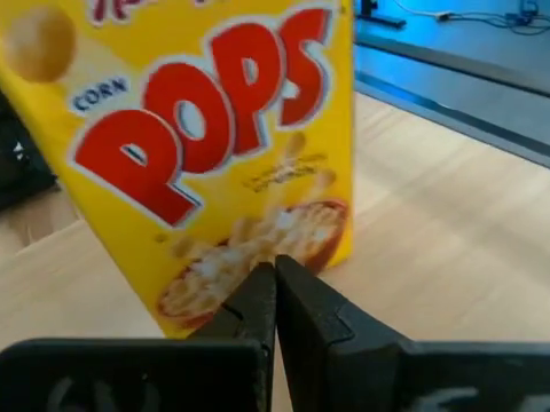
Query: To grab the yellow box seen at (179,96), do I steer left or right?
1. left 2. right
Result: 1.
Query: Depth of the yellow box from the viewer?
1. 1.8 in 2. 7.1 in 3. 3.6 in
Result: 3.
